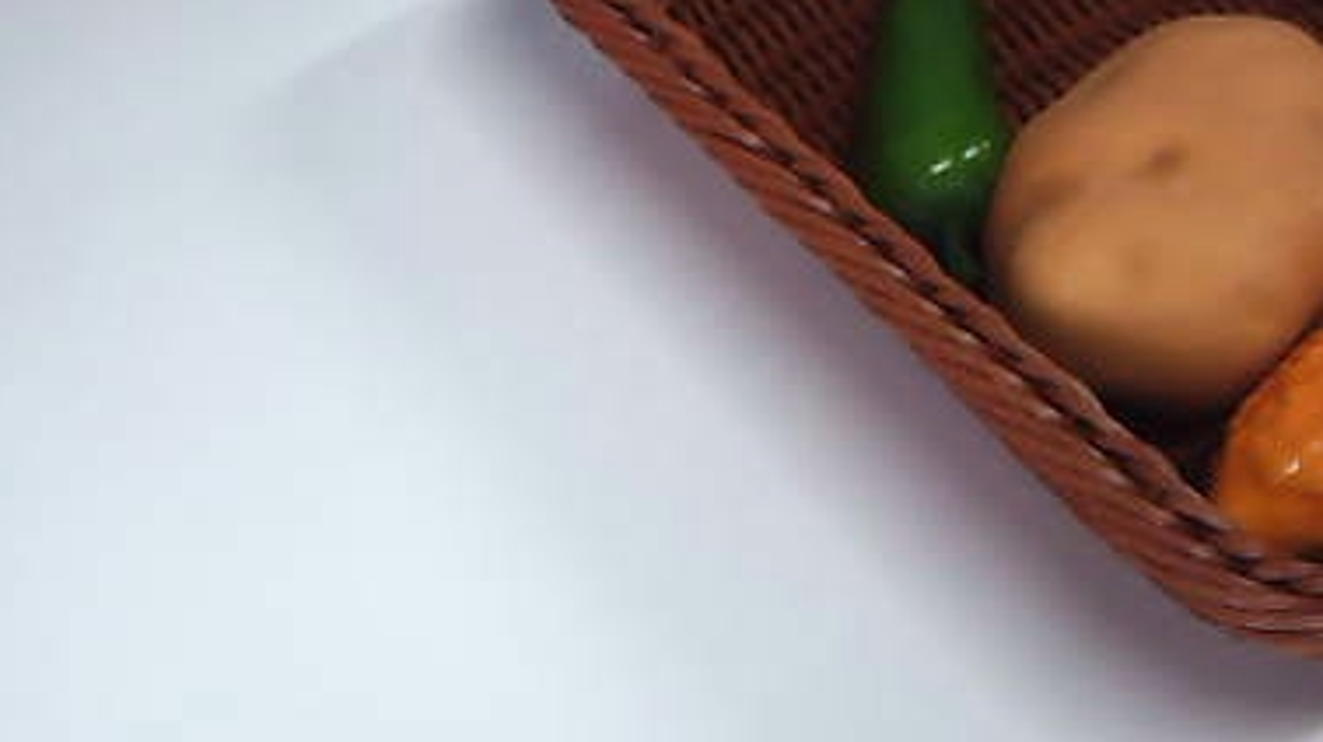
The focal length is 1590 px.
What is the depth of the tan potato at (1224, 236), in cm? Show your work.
True size ≈ 6.3 cm
Edge pixels: (1070, 91), (1312, 320)
Size in pixels = sqrt((1312 - 1070)^2 + (320 - 91)^2) = 333 px
Depth = focal length * true size / size in pixels = 1590 * 6.3 / 333 = 30.1 cm
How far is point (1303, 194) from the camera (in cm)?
28.3
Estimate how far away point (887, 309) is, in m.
0.300
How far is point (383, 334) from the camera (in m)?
0.401
